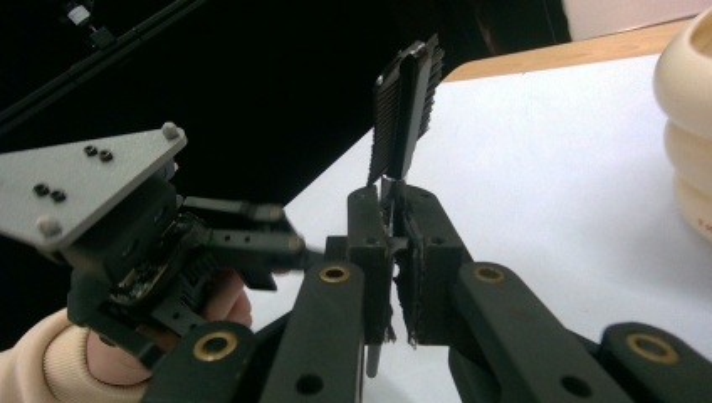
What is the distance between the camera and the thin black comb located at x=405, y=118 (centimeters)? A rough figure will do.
9
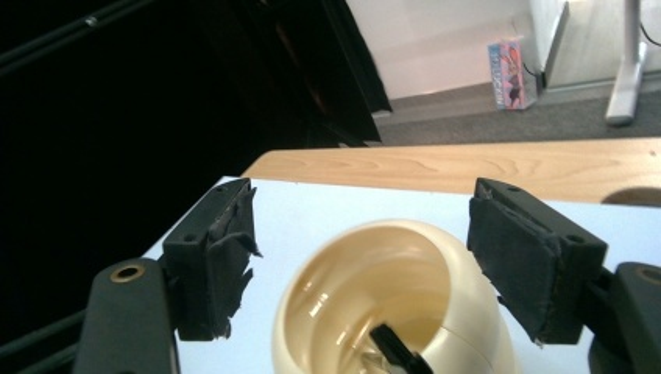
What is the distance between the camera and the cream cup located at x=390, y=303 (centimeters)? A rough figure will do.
20
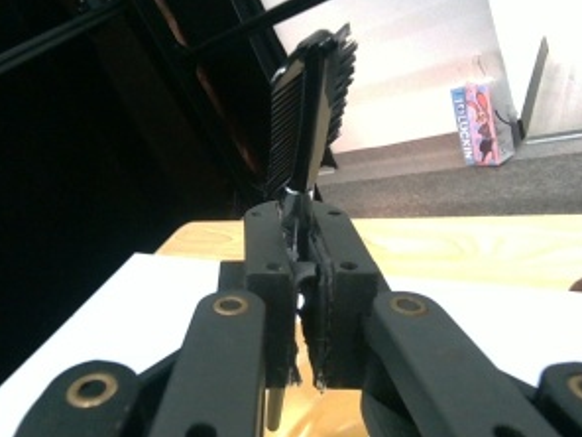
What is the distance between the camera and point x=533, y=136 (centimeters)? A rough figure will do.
146
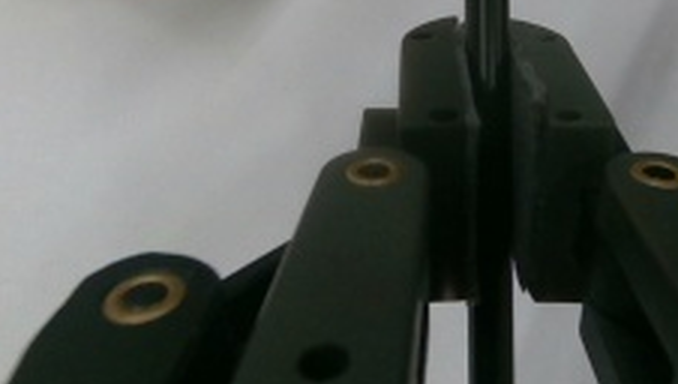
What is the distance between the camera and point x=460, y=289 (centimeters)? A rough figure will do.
9
